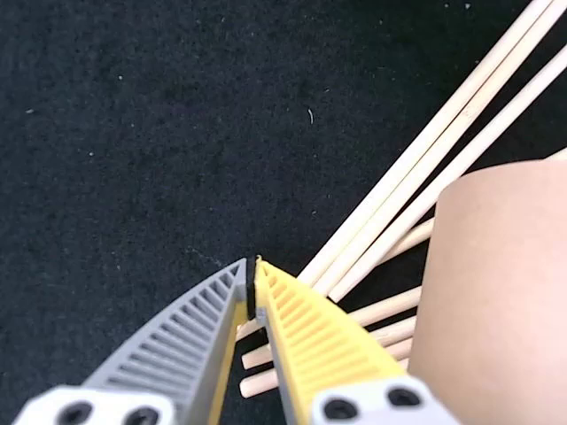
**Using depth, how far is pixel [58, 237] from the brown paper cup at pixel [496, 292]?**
About 5.0 in

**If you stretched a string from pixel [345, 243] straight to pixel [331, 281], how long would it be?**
About 0.5 in

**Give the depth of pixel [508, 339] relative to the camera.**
About 3.3 in

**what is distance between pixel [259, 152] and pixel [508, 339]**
About 3.5 in

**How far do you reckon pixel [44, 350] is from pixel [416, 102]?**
About 5.9 in

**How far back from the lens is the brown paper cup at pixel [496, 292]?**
About 3.5 in

